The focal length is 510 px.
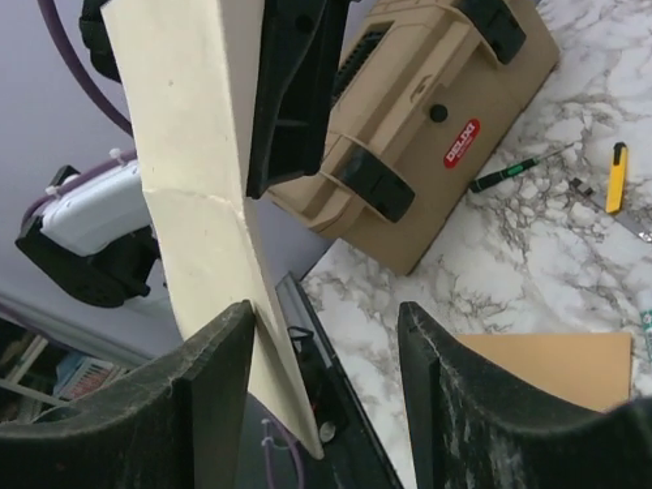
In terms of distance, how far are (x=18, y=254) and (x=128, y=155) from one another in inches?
21.12

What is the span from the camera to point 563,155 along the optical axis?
649mm

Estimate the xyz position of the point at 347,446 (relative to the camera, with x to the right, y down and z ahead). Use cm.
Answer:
(2.8, 26.4, 66.7)

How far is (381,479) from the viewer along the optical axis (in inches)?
23.74

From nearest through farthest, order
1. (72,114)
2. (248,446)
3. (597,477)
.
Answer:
(597,477) < (72,114) < (248,446)

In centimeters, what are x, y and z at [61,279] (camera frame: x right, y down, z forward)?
(-25.8, 3.4, 50.6)

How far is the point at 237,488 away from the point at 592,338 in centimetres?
57.1

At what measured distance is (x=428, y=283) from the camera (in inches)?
28.18

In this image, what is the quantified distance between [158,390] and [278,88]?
0.126 meters

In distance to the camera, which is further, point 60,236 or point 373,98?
point 373,98

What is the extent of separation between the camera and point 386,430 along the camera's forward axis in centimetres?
63.7

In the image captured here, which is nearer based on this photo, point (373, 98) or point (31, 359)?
point (373, 98)

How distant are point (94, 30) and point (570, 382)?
0.495m

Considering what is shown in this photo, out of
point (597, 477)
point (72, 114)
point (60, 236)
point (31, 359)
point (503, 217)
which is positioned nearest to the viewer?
point (597, 477)

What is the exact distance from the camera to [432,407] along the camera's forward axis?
0.084 m

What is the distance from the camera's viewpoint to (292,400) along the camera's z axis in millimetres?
157

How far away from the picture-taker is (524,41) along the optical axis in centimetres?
69.2

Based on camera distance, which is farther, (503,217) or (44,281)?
(44,281)

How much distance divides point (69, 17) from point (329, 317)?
580mm

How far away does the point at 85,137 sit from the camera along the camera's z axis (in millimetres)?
788

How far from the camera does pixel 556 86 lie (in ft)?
2.378

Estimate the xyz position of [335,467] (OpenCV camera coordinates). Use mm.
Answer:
(13, 290, 665)

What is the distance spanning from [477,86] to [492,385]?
2.204ft
